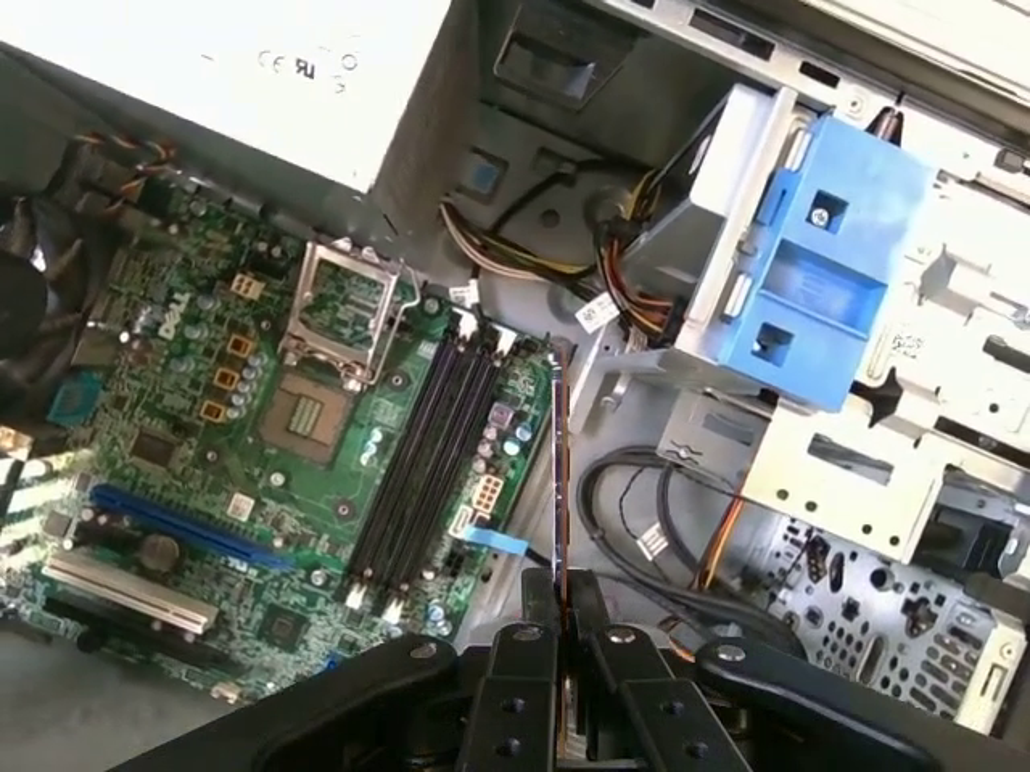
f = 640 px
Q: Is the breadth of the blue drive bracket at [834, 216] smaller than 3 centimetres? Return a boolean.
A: False
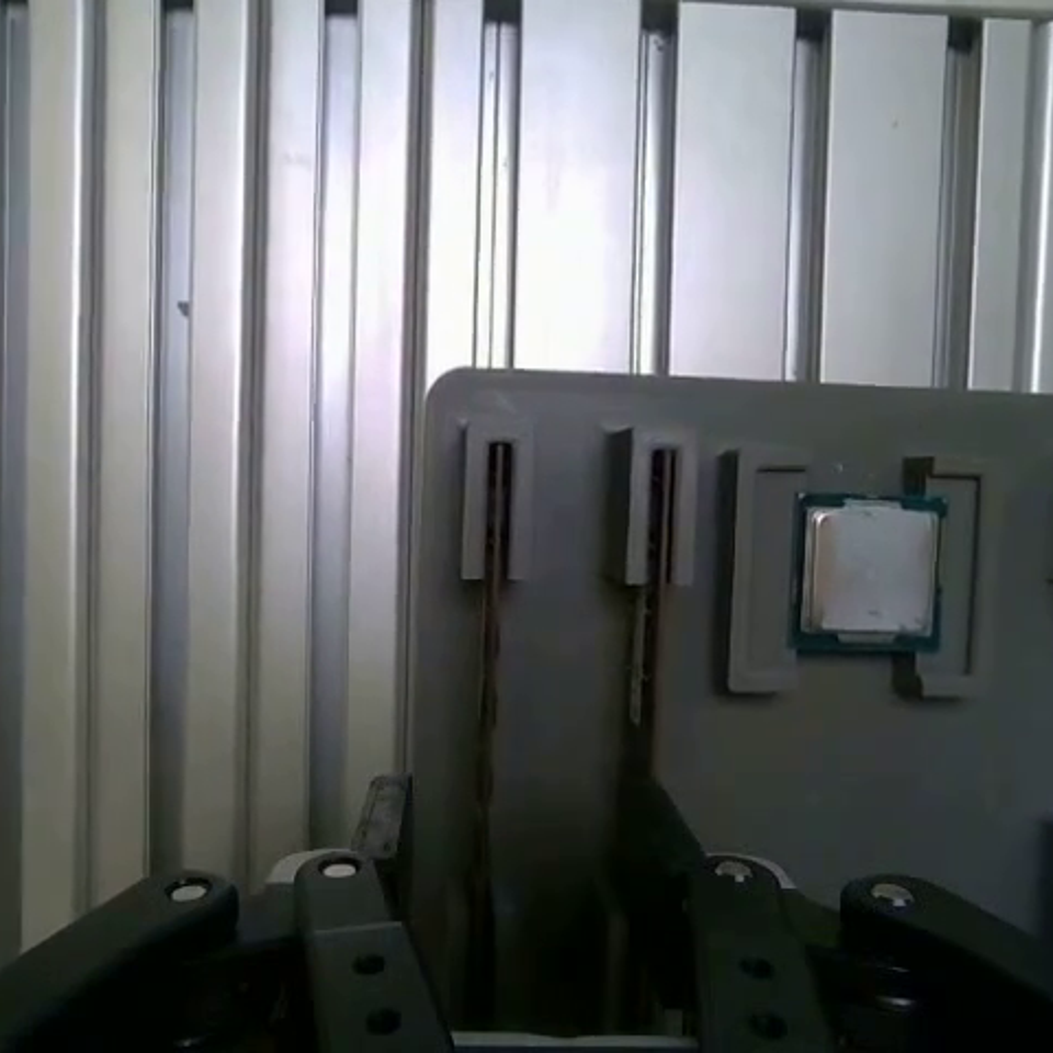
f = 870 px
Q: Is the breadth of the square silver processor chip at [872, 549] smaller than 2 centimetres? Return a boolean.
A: False
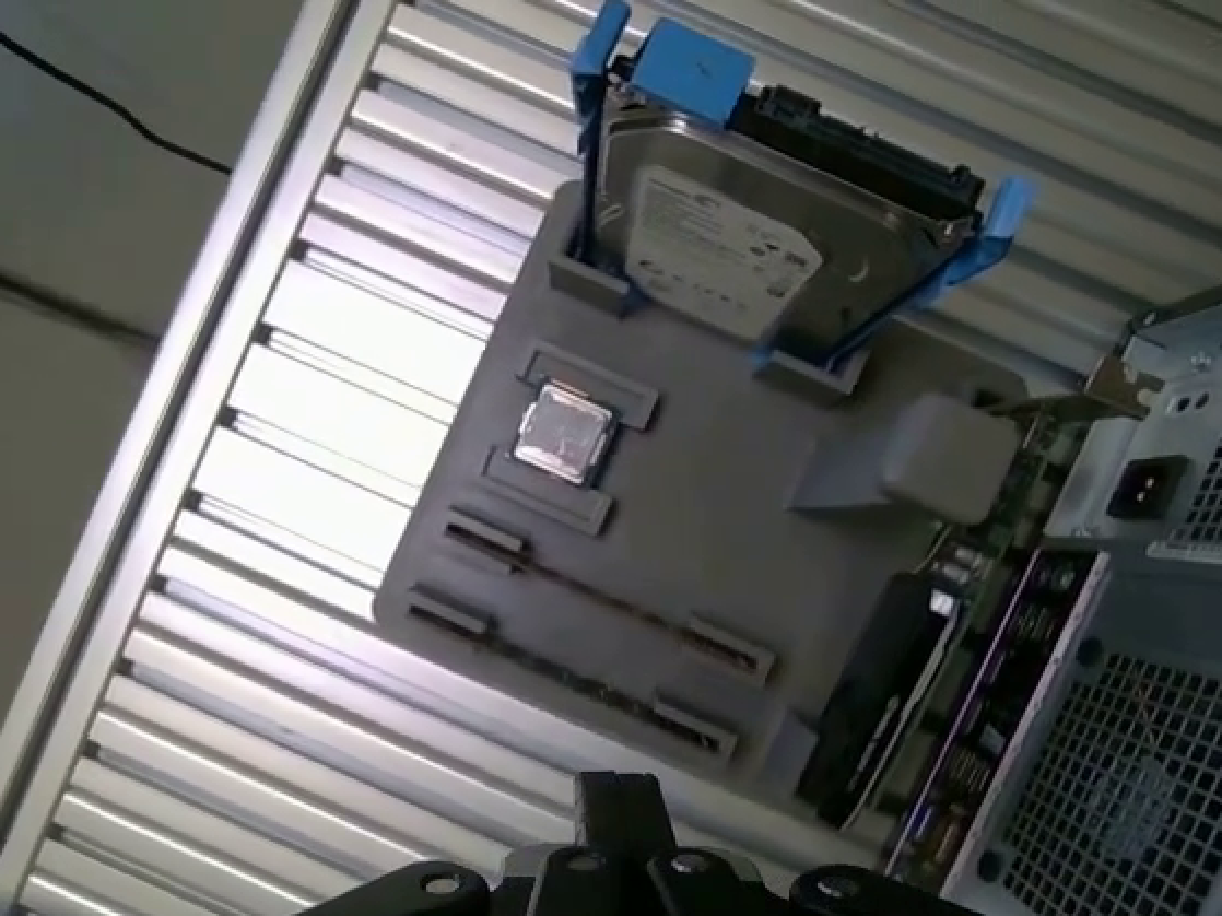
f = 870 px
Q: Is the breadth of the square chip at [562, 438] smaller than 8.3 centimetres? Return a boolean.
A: True
